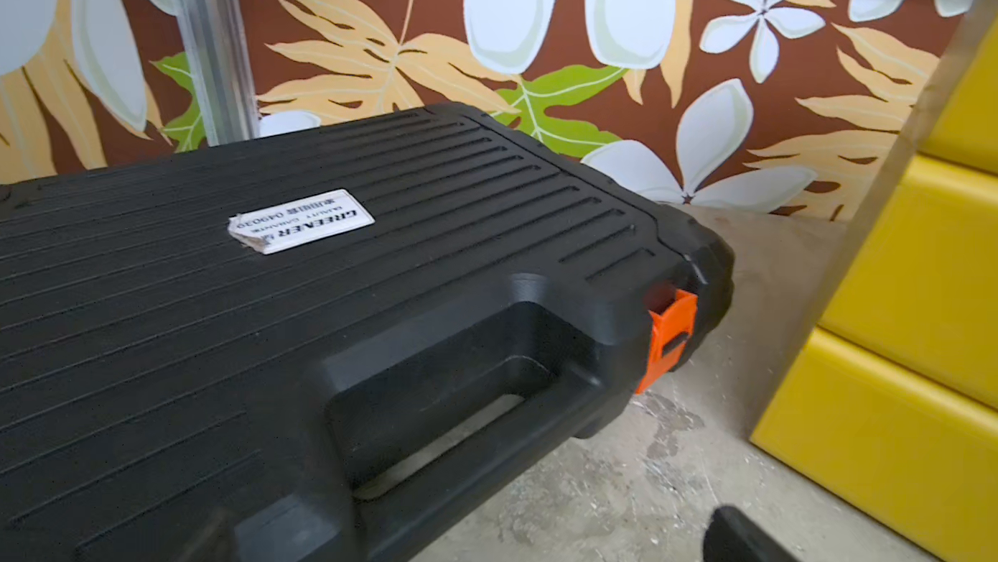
remaining TCP advance to the orange latch at (675,325) - 5 in.
the black tool case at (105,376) distance from lens - 6 in.
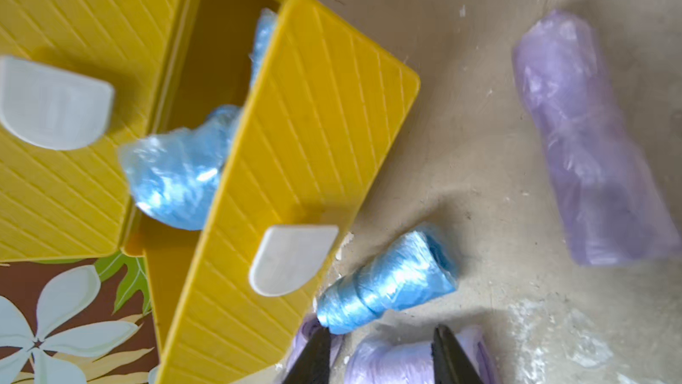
remaining TCP advance to the blue roll at (410,276) - 3 in.
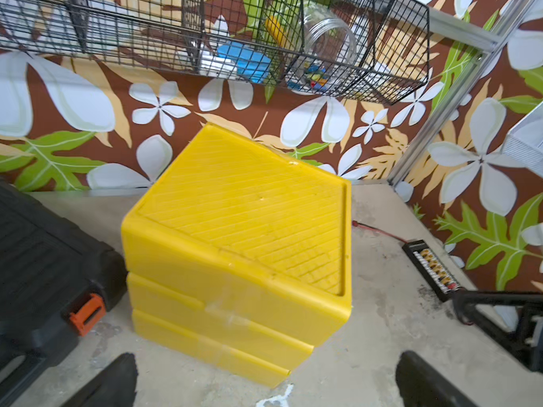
remaining TCP advance to the black tool case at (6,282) - 7 in.
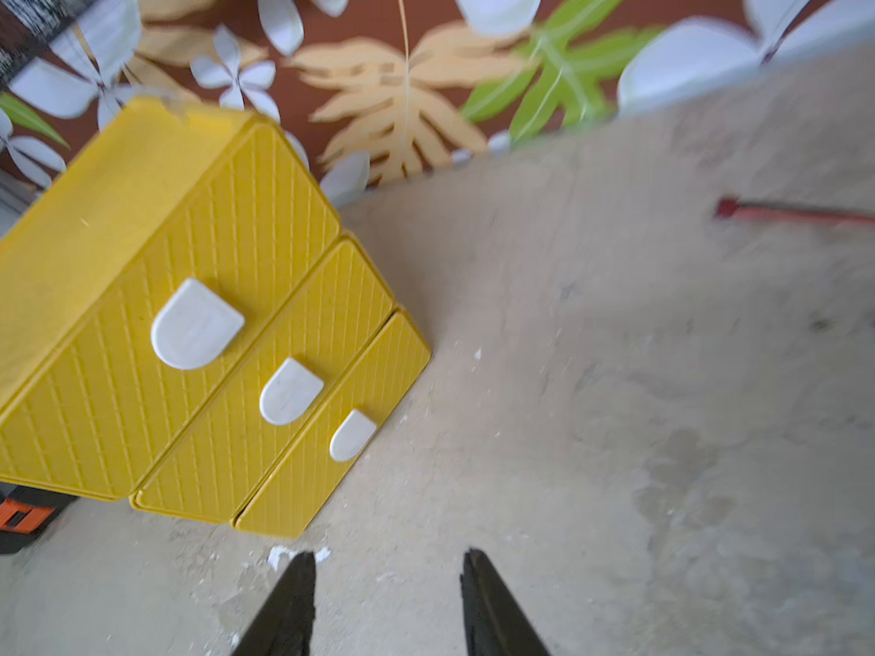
remaining TCP advance to the drawer at (382,375) - 8 in.
